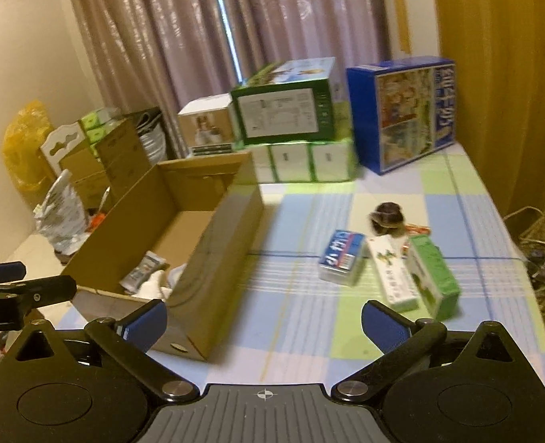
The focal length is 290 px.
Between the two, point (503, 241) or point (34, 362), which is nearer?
point (34, 362)

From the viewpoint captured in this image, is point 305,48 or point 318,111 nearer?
point 318,111

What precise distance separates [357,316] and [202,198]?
1.326ft

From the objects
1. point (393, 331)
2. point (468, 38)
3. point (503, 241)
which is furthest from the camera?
point (468, 38)

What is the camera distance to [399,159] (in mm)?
634

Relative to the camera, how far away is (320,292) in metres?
0.431

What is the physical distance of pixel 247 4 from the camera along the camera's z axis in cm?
127.1

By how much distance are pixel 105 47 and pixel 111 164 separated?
41.89 inches

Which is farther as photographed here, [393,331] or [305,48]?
[305,48]

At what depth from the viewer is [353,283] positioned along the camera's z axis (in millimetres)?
432

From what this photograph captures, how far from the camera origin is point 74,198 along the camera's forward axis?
45.01 inches

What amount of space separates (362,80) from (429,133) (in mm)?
232

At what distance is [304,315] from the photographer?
404 millimetres

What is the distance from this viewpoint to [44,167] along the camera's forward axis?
1.260 metres

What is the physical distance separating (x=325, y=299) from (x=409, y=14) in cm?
98.4

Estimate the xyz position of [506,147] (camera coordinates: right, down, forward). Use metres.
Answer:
(0.719, -0.233, 0.689)

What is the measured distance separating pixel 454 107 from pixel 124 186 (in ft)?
4.597

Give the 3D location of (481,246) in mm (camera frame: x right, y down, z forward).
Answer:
(359, 39, 421)

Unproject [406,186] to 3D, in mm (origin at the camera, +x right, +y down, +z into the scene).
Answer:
(284, -75, 589)

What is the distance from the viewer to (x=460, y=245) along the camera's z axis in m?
0.435

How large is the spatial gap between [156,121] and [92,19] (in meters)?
0.977

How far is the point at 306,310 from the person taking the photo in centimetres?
41.2

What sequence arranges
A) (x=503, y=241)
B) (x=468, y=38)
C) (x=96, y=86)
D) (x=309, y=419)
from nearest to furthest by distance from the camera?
(x=309, y=419), (x=503, y=241), (x=468, y=38), (x=96, y=86)
